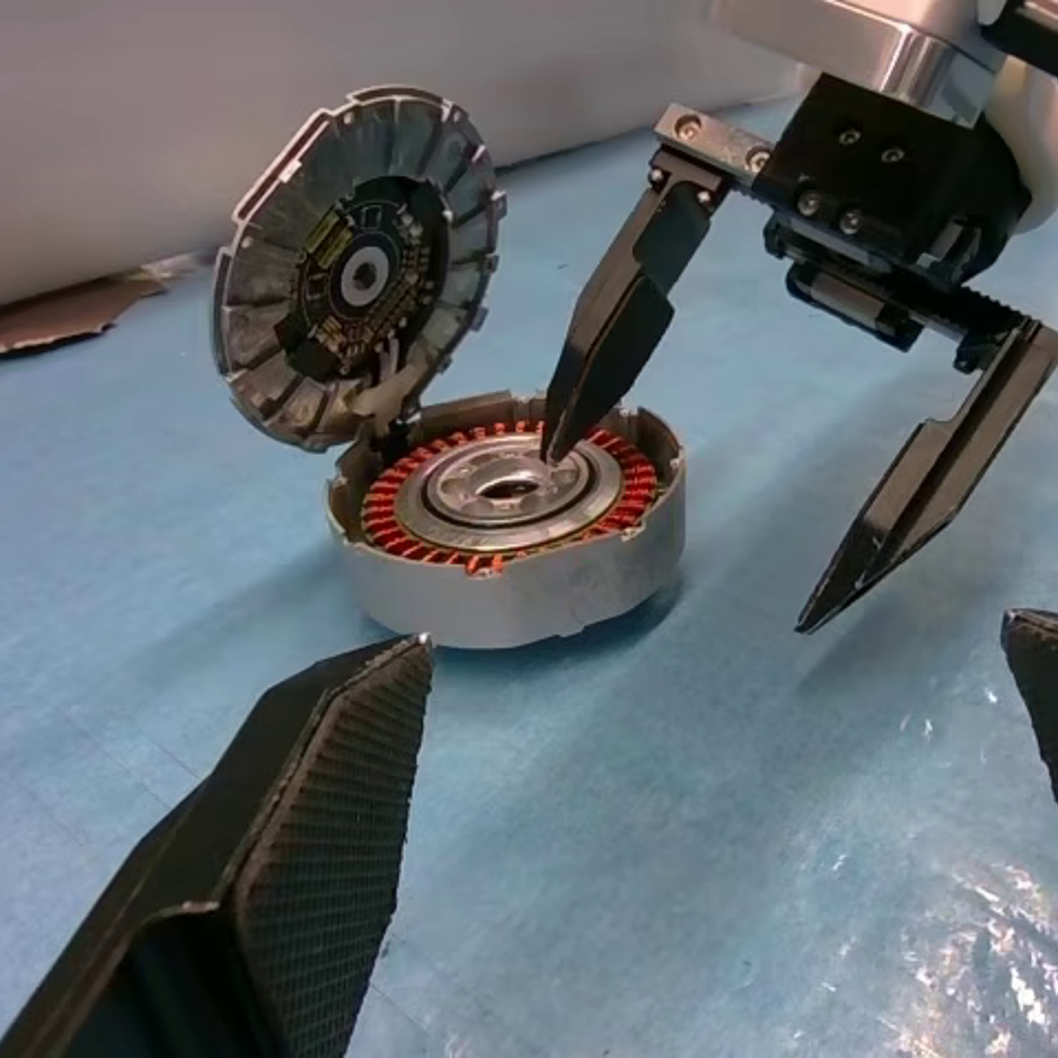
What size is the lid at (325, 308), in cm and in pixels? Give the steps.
Actual size: about 9.0 cm
Endpoints: (246, 415), (468, 119)
Size in the image = sqrt((468 - 246)^2 + (415 - 119)^2) = 370 px
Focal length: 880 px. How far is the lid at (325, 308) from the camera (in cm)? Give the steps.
Distance = focal length * actual size / size in the image = 880 * 9.0 / 370 = 21.4 cm
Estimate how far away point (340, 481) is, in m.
0.226
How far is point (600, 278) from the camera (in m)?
0.203
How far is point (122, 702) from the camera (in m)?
0.209
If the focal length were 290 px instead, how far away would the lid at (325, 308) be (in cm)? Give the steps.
Distance = focal length * actual size / size in the image = 290 * 9.0 / 370 = 7.1 cm
